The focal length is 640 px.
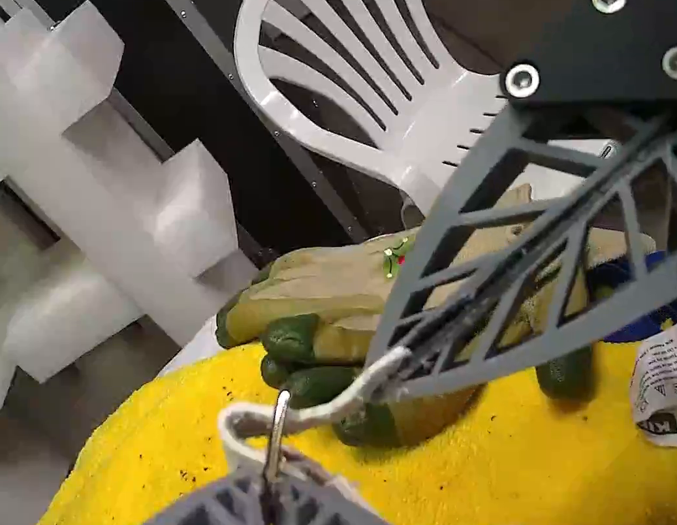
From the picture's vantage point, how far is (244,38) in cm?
102.3

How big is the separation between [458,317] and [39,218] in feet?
3.61

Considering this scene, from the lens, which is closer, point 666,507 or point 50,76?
point 666,507

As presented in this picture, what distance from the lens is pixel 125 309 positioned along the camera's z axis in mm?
871

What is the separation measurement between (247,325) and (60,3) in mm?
840

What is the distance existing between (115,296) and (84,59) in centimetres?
31.7

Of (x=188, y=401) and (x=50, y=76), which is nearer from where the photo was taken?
(x=188, y=401)

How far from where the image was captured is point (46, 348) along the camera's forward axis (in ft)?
2.91

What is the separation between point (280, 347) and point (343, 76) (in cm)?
99.0

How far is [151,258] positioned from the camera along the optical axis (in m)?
0.82

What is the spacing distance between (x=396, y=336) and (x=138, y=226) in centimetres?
73.0

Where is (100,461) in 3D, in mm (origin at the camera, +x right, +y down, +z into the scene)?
(-133, 112, 340)

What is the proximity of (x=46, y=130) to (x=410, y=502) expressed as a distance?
655 millimetres

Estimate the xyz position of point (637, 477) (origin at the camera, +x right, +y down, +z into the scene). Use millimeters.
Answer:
(99, 69, 205)

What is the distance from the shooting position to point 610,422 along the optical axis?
0.23 metres

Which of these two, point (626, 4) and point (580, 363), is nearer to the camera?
point (626, 4)

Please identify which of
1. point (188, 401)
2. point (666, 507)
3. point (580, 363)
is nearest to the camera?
point (666, 507)

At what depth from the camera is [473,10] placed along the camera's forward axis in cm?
228.1

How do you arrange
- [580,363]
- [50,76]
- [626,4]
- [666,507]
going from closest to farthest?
[626,4], [666,507], [580,363], [50,76]

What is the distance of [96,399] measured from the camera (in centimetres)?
119.4

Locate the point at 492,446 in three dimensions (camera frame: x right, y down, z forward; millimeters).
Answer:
(62, 71, 248)

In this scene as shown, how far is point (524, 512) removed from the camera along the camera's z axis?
220 millimetres

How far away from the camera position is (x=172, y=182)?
3.079 feet
